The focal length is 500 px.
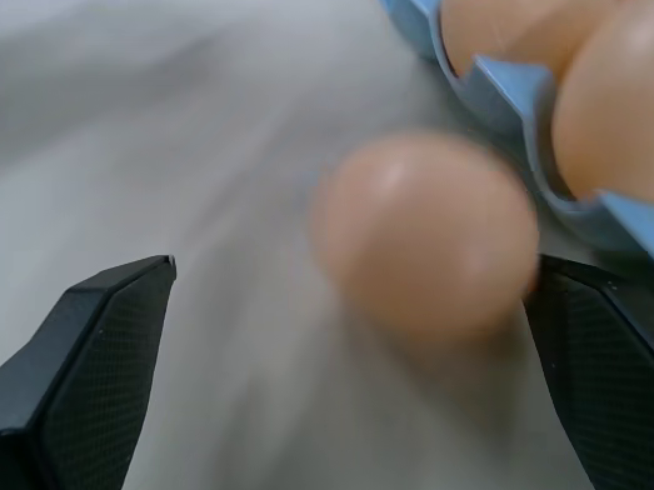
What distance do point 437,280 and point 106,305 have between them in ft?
0.167

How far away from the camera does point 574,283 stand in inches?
3.10

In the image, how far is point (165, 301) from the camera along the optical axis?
0.310 ft

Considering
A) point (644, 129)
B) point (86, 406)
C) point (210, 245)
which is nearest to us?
point (86, 406)

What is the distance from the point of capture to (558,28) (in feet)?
0.367

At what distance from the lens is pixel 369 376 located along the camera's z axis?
105mm

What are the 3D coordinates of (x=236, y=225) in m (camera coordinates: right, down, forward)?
(-0.024, -0.005, 0.130)

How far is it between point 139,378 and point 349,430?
1.69 inches

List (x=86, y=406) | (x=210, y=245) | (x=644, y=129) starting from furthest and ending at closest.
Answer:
1. (x=210, y=245)
2. (x=644, y=129)
3. (x=86, y=406)

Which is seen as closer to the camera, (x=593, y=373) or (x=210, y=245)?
(x=593, y=373)

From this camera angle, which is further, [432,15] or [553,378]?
[432,15]

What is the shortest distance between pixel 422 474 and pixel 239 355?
0.145ft

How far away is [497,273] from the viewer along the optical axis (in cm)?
8.2

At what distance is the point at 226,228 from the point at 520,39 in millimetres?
86

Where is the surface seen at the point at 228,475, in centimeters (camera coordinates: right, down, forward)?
(-1.9, 4.4, 9.5)

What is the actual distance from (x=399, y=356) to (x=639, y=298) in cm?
4.8

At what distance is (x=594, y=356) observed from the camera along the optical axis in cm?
7.3

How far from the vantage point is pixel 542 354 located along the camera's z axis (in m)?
0.087

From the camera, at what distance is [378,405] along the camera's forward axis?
0.102 m

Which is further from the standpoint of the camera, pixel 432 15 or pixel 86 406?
pixel 432 15

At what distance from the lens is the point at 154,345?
8.9 centimetres

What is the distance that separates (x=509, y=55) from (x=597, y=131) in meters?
0.033

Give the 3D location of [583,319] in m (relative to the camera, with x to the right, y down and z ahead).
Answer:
(0.039, 0.011, 0.076)
